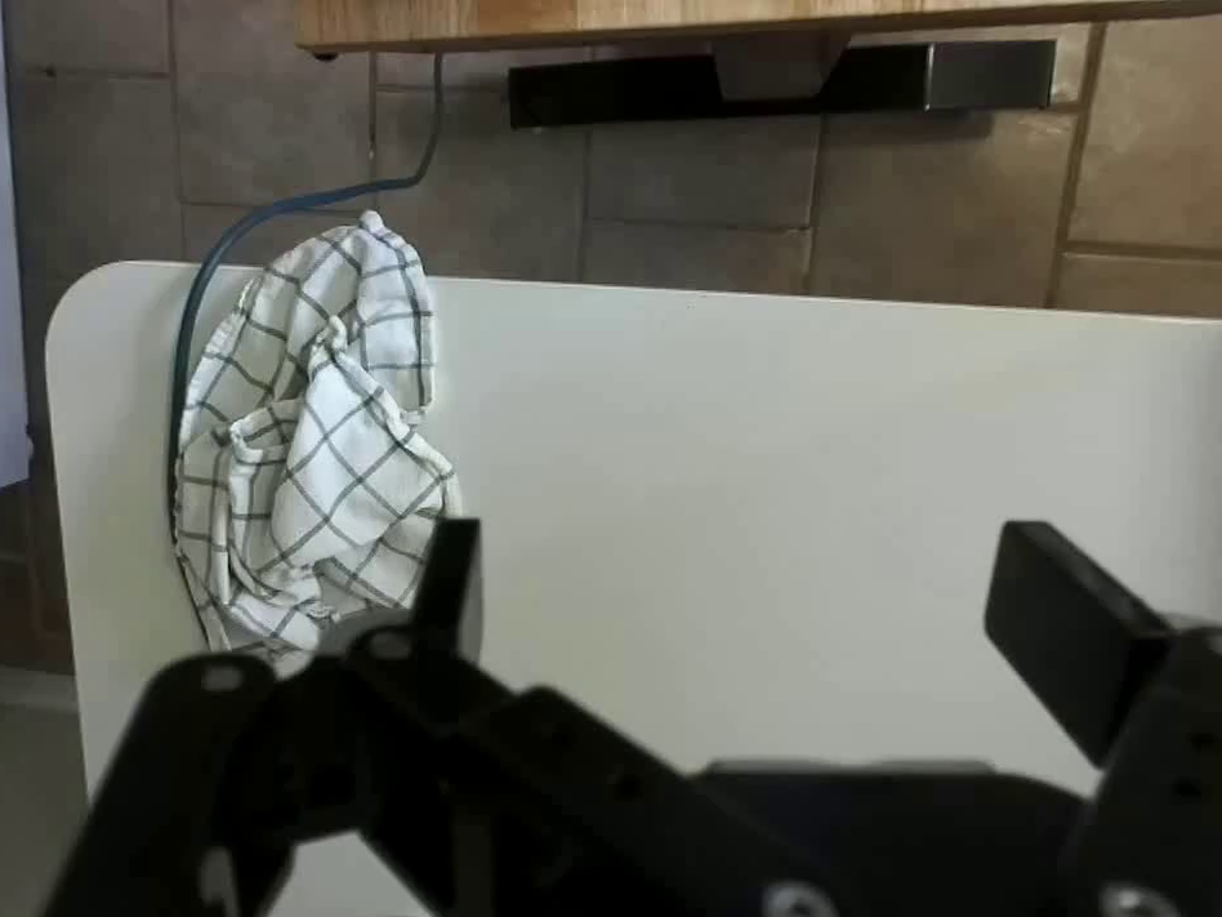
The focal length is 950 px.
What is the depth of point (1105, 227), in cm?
117.2
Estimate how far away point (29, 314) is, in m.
1.506
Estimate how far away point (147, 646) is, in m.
0.742
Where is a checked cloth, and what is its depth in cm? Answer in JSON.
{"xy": [310, 466], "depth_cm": 60.3}
